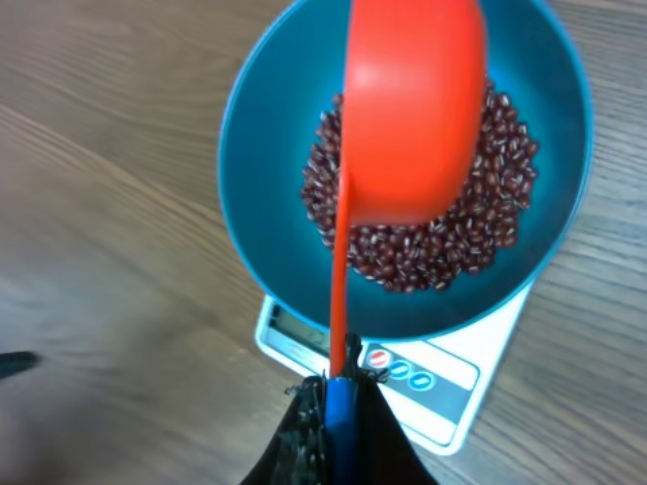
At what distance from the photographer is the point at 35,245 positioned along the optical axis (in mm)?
454

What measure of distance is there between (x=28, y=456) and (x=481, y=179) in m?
0.492

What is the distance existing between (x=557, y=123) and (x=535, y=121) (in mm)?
22

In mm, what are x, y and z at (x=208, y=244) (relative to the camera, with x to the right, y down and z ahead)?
(-91, 2, 355)

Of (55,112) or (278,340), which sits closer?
(278,340)

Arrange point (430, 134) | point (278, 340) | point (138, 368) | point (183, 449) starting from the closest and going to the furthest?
point (430, 134)
point (278, 340)
point (183, 449)
point (138, 368)

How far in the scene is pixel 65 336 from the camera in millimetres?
426

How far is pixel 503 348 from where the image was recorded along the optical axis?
0.233 meters

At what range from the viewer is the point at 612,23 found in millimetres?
233

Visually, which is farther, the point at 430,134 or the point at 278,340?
the point at 278,340

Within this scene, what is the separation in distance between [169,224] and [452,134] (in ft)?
1.040

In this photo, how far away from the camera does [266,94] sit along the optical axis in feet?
0.752

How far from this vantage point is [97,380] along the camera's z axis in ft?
1.324

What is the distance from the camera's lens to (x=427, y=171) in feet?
0.339

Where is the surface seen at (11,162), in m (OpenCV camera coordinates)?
(-0.328, -0.085, 0.480)

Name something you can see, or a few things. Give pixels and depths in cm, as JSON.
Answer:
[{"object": "scale", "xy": [444, 391], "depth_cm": 24.8}, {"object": "beans", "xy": [449, 236], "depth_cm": 21.6}]

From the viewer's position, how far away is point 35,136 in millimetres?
463

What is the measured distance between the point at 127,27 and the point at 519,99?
36.5cm
